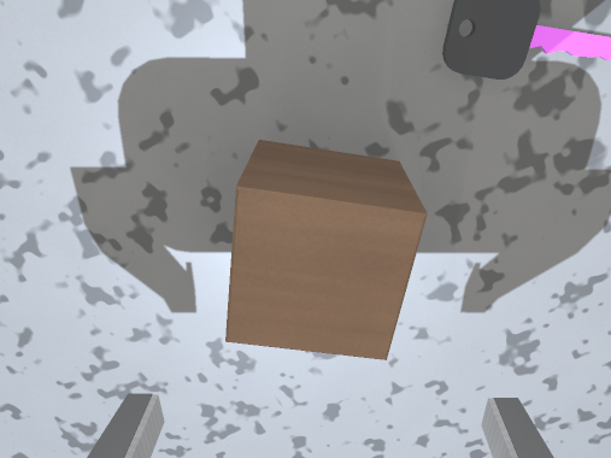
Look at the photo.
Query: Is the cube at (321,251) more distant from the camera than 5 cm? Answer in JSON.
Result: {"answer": true}
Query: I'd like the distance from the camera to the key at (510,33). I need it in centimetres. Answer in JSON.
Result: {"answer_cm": 11.2}
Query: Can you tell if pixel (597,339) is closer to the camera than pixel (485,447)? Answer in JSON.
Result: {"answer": true}
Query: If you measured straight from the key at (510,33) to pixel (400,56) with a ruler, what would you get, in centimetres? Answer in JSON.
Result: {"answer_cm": 2.7}
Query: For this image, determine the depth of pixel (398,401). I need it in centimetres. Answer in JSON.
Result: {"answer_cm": 16.8}
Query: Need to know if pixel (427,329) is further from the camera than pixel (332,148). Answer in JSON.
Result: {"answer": true}
